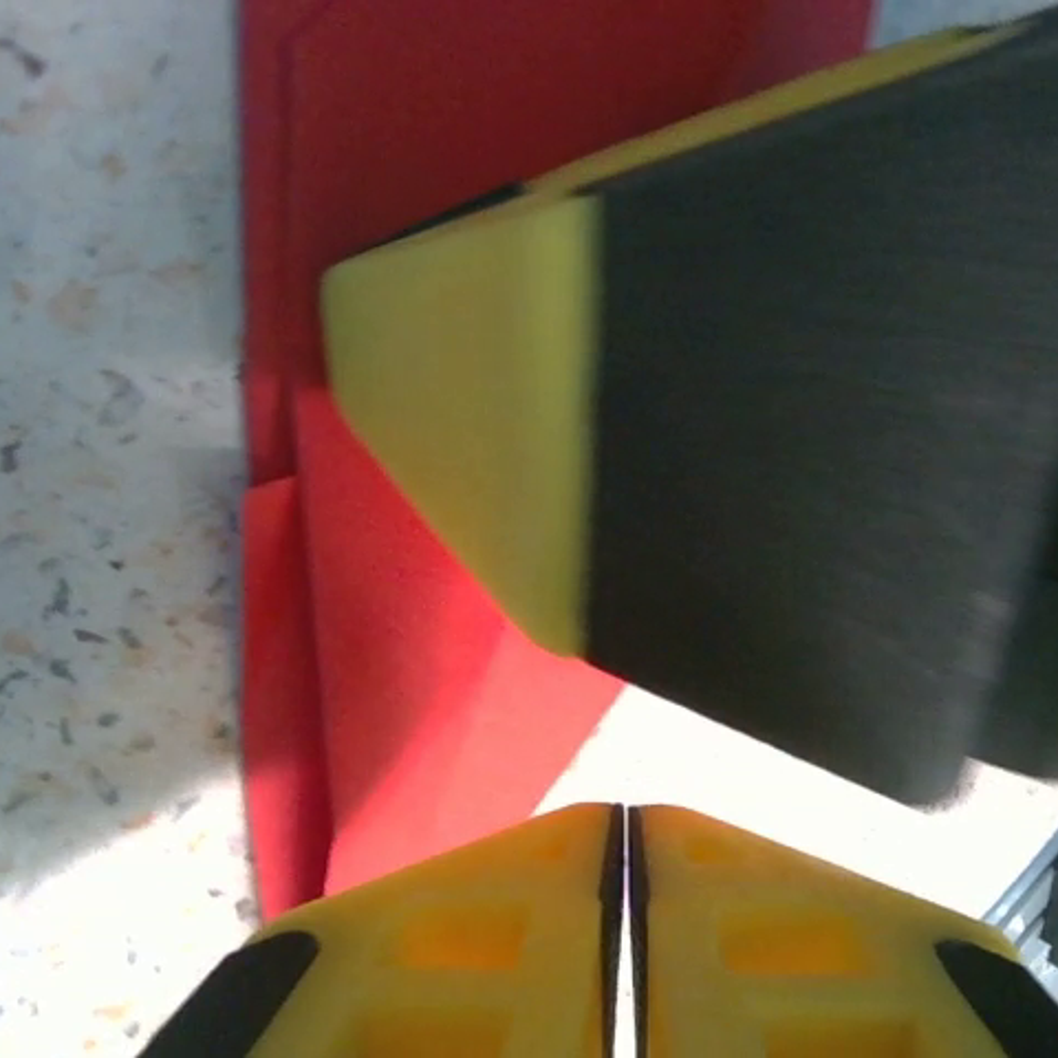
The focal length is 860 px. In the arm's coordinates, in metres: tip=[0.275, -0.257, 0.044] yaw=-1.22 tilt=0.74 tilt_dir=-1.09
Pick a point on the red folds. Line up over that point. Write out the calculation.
Red folds: at (395, 662)
Where the gripper would land: (465, 713)
Offset right in the image ≈ -0.009 m
Offset up in the image ≈ 0.012 m
Image right, in the arm's axes = (cos(yaw), sin(yaw)) = (cos(-1.22), sin(-1.22)) = (0.344, -0.939)
Image up, in the arm's axes = (-sin(yaw), cos(yaw)) = (0.939, 0.344)
Move = offset right × image right + offset up × image up = -0.009 × (0.344, -0.939) + 0.012 × (0.939, 0.344) = (0.008, 0.013) m
New position = tip + move = (0.275, -0.257) + (0.008, 0.013) = (0.283, -0.244) m
Distance to move = √(0.008² + 0.013²) = 0.015 m
Lined up to begin with (within 0.02 m)? 0.015 < 0.02, so yes
